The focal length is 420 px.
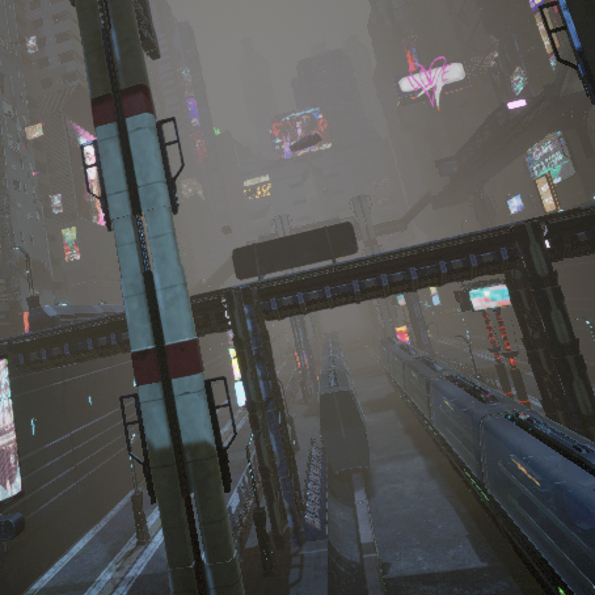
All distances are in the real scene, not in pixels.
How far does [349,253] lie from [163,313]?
49.0ft

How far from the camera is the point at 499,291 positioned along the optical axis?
91.3ft

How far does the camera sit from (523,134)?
45088 millimetres

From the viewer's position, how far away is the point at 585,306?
40799mm

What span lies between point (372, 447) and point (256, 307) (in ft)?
60.0

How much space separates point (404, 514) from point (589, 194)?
110ft

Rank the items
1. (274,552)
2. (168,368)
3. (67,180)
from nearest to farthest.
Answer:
(168,368), (274,552), (67,180)

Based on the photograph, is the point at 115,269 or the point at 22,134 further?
the point at 115,269

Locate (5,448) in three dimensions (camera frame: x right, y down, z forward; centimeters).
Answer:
(-1354, 692, 1898)

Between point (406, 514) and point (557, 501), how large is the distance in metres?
12.1

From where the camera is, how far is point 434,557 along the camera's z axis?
20.1 m

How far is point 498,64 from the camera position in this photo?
198 feet

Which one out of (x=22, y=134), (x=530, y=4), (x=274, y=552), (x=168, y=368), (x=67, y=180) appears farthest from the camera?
(x=530, y=4)

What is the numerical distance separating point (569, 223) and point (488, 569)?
14661mm

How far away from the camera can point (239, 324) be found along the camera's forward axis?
67.7 ft

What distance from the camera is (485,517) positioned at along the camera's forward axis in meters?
22.5

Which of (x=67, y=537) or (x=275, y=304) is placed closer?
(x=275, y=304)

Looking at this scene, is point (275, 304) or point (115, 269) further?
point (115, 269)

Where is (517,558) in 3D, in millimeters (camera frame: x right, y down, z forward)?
(8624, 10284, 19136)

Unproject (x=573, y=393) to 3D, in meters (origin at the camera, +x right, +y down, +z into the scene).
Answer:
(11.54, 3.89, 19.69)

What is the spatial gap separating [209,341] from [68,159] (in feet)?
99.4

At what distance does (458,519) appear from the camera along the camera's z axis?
22.7 m

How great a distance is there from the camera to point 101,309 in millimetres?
32808
